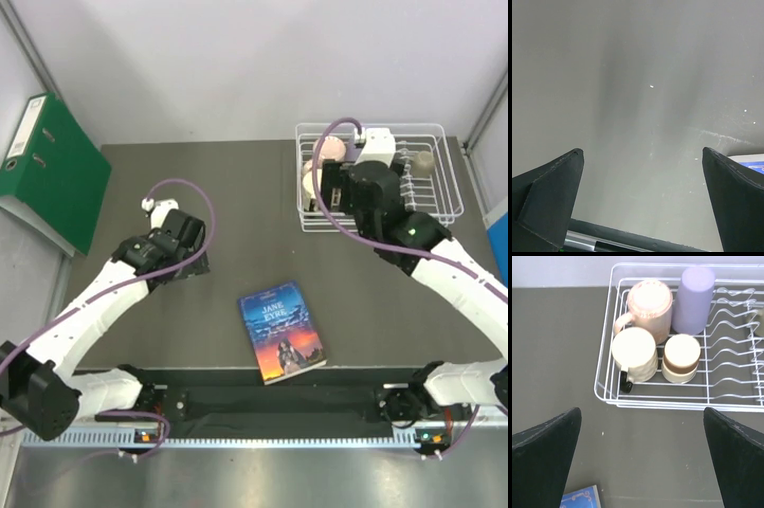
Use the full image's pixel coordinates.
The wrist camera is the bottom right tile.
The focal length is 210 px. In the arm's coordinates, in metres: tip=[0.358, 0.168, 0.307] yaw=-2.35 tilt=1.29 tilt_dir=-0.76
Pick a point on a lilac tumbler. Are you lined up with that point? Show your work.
Lilac tumbler: at (693, 298)
Where the gripper would land, going straight down: (650, 451)
Gap right in the image ≈ 0.083 m
Gap up in the image ≈ 0.252 m
Image right, in the arm's axes = (cos(yaw), sin(yaw)) = (cos(-2.35), sin(-2.35)) = (-0.703, -0.711)
Image up, in the arm's axes = (-sin(yaw), cos(yaw)) = (0.711, -0.703)
Move = gap right · image right + gap up · image up = 0.083 · (-0.703, -0.711) + 0.252 · (0.711, -0.703) = (0.121, -0.236) m
New position = tip + move = (0.358, 0.168) + (0.121, -0.236) = (0.479, -0.068) m
Distance to move = √(0.121² + (-0.236)²) = 0.265 m
Lined up (within 0.02 m)? 0.265 ≥ 0.02, so no
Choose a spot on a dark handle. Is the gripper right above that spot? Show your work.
Dark handle: at (624, 381)
Where the gripper would land, going straight down: (650, 451)
Gap right in the image ≈ -0.047 m
Gap up in the image ≈ 0.118 m
Image right, in the arm's axes = (cos(yaw), sin(yaw)) = (cos(-2.35), sin(-2.35)) = (-0.703, -0.711)
Image up, in the arm's axes = (-sin(yaw), cos(yaw)) = (0.711, -0.703)
Move = gap right · image right + gap up · image up = -0.047 · (-0.703, -0.711) + 0.118 · (0.711, -0.703) = (0.117, -0.050) m
New position = tip + move = (0.358, 0.168) + (0.117, -0.050) = (0.475, 0.118) m
Distance to move = √(0.117² + (-0.050)²) = 0.127 m
Lined up (within 0.02 m)? 0.127 ≥ 0.02, so no
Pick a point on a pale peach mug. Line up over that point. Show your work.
Pale peach mug: at (649, 303)
Where the gripper would land, going straight down: (650, 451)
Gap right in the image ≈ 0.003 m
Gap up in the image ≈ 0.239 m
Image right, in the arm's axes = (cos(yaw), sin(yaw)) = (cos(-2.35), sin(-2.35)) = (-0.703, -0.711)
Image up, in the arm's axes = (-sin(yaw), cos(yaw)) = (0.711, -0.703)
Move = gap right · image right + gap up · image up = 0.003 · (-0.703, -0.711) + 0.239 · (0.711, -0.703) = (0.168, -0.170) m
New position = tip + move = (0.358, 0.168) + (0.168, -0.170) = (0.526, -0.002) m
Distance to move = √(0.168² + (-0.170)²) = 0.239 m
Lined up already (within 0.02 m)? 0.239 ≥ 0.02, so no
